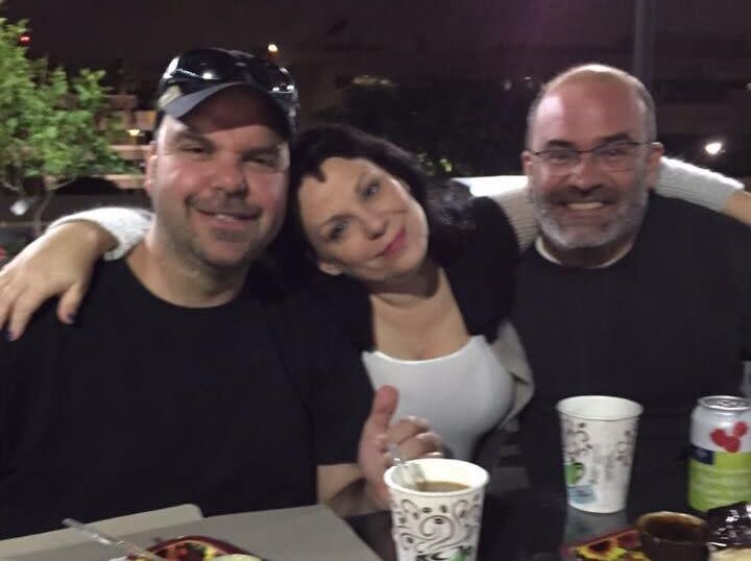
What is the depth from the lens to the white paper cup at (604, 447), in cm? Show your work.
Edges: (599, 395), (599, 514)
True size parallel to the image plane ≈ 16.6 cm
Size in the image = 514 - 395 = 119 px
Focal length ≈ 830 px
Distance from the camera = focal length · true size / size in the image = 830 · 16.6 / 119 = 115.8 cm
